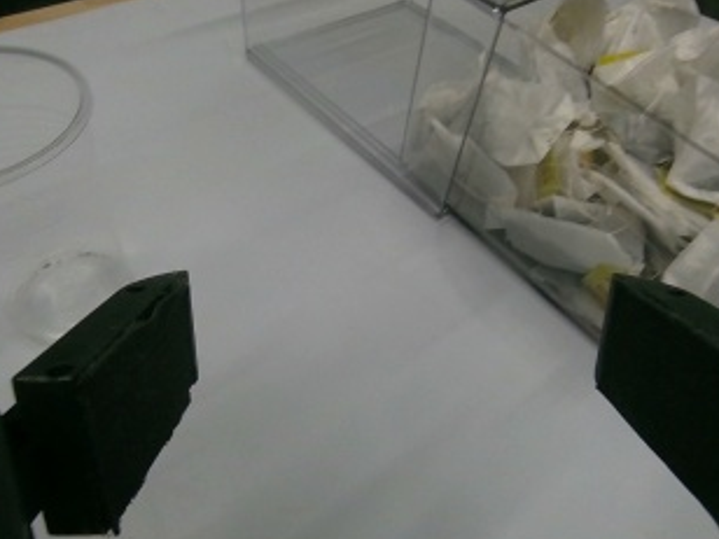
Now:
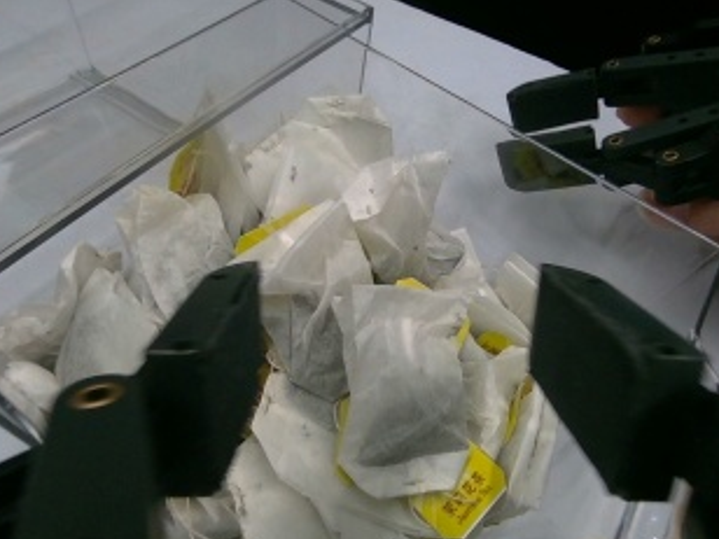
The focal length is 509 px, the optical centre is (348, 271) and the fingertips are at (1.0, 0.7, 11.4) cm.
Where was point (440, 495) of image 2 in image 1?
out of view
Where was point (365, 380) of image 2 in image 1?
[695, 133]
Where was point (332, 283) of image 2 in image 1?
[661, 93]
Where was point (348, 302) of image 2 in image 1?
[690, 86]
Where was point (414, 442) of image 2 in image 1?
out of view
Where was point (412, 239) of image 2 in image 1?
out of view
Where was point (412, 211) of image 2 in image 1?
out of view
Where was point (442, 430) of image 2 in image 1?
out of view
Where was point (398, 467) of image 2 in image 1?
[708, 192]
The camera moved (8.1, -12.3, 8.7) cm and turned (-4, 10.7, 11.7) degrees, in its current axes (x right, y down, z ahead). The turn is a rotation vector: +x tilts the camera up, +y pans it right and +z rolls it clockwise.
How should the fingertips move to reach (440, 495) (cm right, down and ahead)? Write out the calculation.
Same point in image 1: out of view, so can't triangulate
Estimated depth ≈ 13.5 cm
Right of the camera = (x - centre x) · depth / focal length = (440 - 348) · 13.5 / 509 = 2.4 cm
Down from the camera = (y - centre y) · depth / focal length = (495 - 271) · 13.5 / 509 = 5.9 cm
From the fingertips = (right, down, depth) - fingertips = (2.4, 5.9, 13.5) - (1.0, 0.7, 11.4) = (1.4, 5.2, 2.1) cm
If I closed now, would that point be between the fingertips? no
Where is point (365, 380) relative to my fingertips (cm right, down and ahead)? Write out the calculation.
Same point in image 1: (695, 133)
Lens distortion: small
Without the rotation = (695, 133) rotated by (4, -10.7, -11.7) degrees = (543, 55)
Disparity in y = 55 - 380 = -325 px
Pixels from centre = 55 - 271 = -216 px
Depth = (focal length · move down - pixels from centre · move ahead) / disparity = (509 · (-12.3) - (-216) · 8.7) / (-325) = (-6260.7 - (-1879.2)) / (-325) = -4381.5 / (-325) = 13.5 cm
Right of the camera = (x - centre x) · depth / focal length = (365 - 348) · 13.5 / 509 = 0.5 cm
Down from the camera = (y - centre y) · depth / focal length = (380 - 271) · 13.5 / 509 = 2.9 cm
From the fingertips = (right, down, depth) - fingertips = (0.5, 2.9, 13.5) - (1.0, 0.7, 11.4) = (-0.5, 2.2, 2.1) cm
If I closed now, would that point be between the fingertips? no
